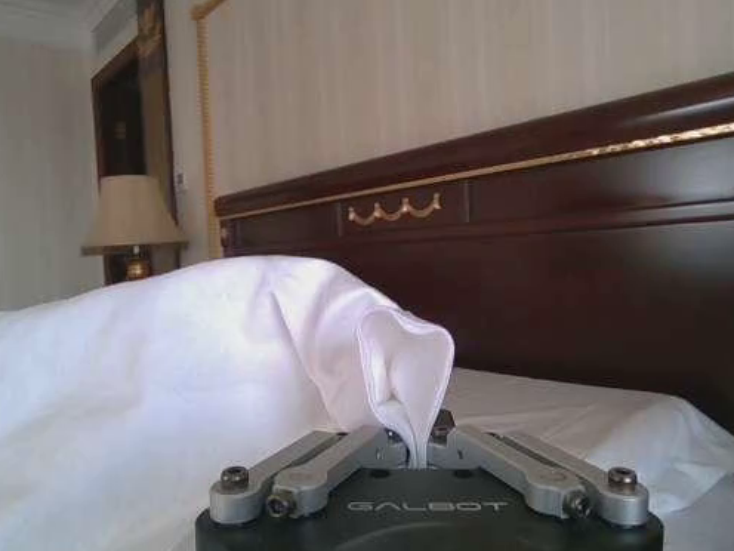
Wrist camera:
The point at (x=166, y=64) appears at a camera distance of 2.68 m.
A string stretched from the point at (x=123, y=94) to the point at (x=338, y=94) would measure 2.06 m.
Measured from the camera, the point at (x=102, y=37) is 3.39 m away.
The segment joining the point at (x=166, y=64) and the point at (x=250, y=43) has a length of 0.78 m.
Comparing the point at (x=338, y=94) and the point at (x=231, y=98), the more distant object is the point at (x=231, y=98).
